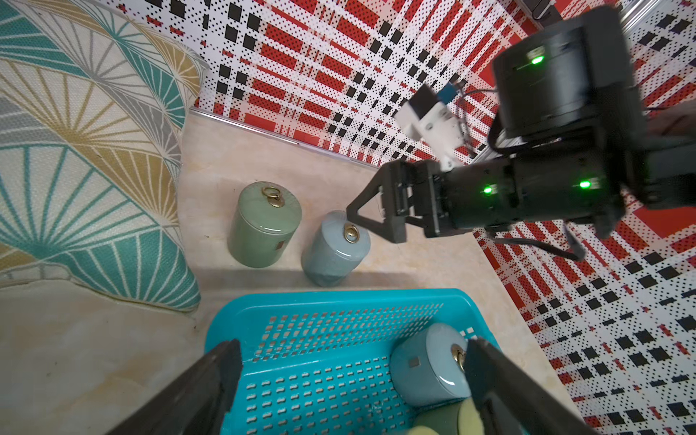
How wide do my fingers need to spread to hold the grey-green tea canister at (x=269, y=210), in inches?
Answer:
I'd put it at 2.9 in.
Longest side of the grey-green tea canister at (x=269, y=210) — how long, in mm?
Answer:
Roughly 112 mm at its longest.
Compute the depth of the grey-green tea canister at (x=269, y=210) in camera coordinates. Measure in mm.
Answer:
The grey-green tea canister at (x=269, y=210) sits about 302 mm away.
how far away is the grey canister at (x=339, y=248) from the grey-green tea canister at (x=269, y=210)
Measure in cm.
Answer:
Around 10.1 cm.
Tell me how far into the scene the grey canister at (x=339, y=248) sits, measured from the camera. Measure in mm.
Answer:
I'd estimate 329 mm.
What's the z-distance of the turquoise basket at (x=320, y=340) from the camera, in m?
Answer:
Roughly 0.288 m from the viewpoint.
